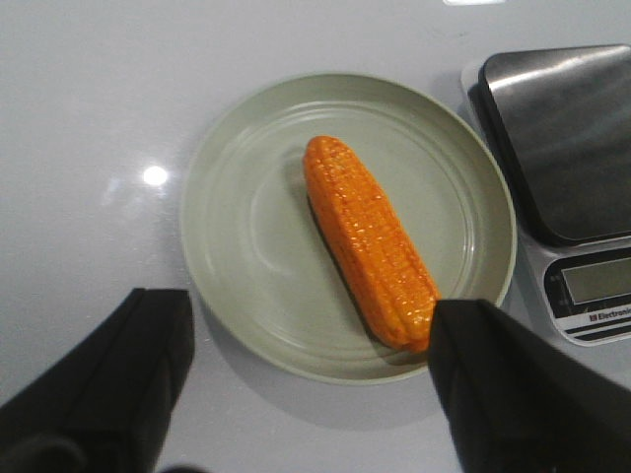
For this image, determine the depth of the surface at 235,58.
14 inches.
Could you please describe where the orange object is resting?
The orange object is resting on the pale green plate.
What is the distance between the point @ 367,238 and the surface at 232,457, measured point to point?
5 inches.
How far into the scene is the plate @ 246,227, counting from the camera?
12 inches.
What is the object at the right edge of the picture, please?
A digital scale.
Please give distance of the surface at 275,251 from the plate @ 246,227.
1 inch.
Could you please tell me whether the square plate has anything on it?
The plate is round, and yes.
